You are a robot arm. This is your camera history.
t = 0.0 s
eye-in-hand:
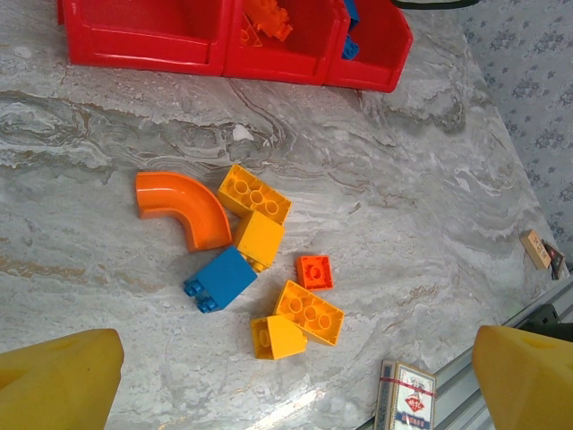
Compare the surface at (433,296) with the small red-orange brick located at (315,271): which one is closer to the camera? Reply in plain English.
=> The small red-orange brick located at (315,271) is closest.
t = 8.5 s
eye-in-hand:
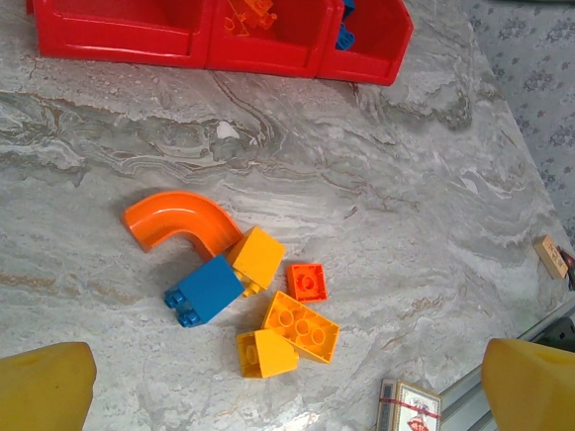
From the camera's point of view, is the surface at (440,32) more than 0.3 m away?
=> yes
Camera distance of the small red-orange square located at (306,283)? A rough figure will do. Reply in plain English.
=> About 0.33 m from the camera.
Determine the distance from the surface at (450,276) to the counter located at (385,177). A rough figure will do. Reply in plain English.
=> It comes to 0.14 m.
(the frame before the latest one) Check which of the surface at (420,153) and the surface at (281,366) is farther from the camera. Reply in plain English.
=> The surface at (420,153) lies farther out.
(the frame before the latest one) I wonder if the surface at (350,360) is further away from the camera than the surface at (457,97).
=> no
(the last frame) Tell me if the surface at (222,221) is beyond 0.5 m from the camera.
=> no
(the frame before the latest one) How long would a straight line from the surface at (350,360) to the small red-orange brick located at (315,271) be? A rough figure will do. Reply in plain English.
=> That's roughly 0.09 m.
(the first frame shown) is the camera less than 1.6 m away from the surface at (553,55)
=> yes
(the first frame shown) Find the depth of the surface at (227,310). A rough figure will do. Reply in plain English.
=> 0.28 m, roughly.
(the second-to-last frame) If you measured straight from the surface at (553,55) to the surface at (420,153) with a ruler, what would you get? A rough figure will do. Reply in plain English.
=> They're about 0.41 m apart.
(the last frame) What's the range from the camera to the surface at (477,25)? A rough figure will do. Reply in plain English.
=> The surface at (477,25) sits about 0.77 m away.
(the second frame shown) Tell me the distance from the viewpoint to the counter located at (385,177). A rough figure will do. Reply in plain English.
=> It's roughly 0.45 m from the lens.
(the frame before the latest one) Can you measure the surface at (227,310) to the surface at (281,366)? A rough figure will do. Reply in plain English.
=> Just about 0.07 m.
